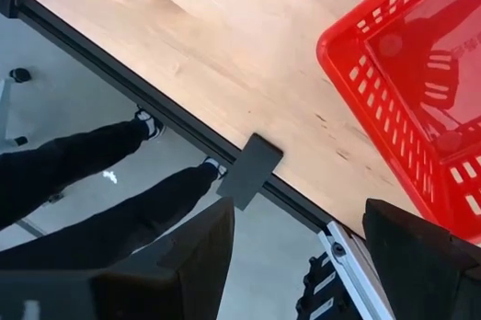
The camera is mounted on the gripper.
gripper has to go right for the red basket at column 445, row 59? Yes
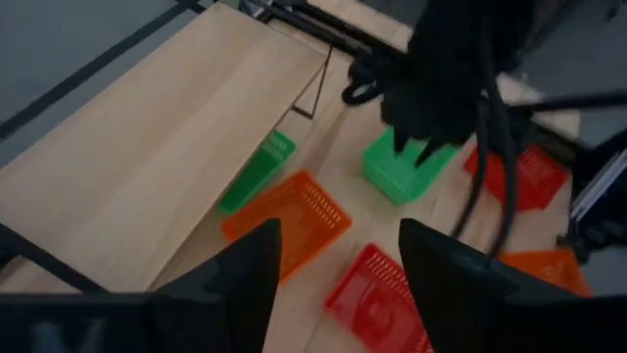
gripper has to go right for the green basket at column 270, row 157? No
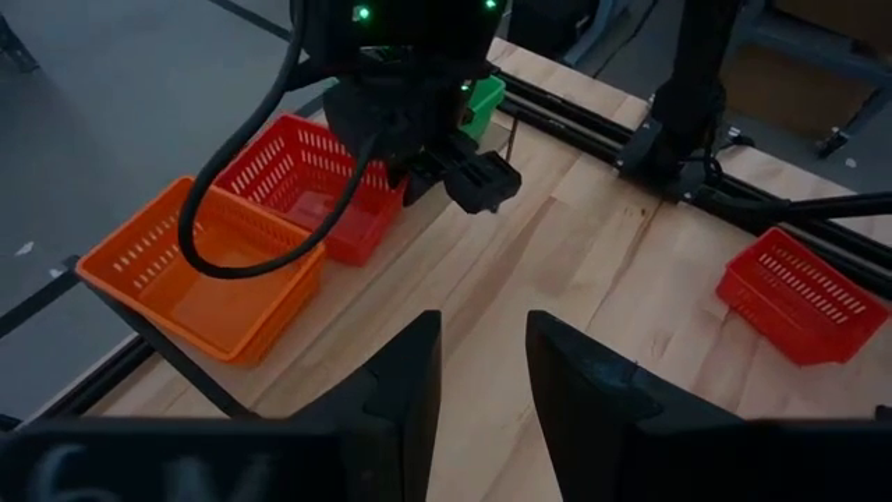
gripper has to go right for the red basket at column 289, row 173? No
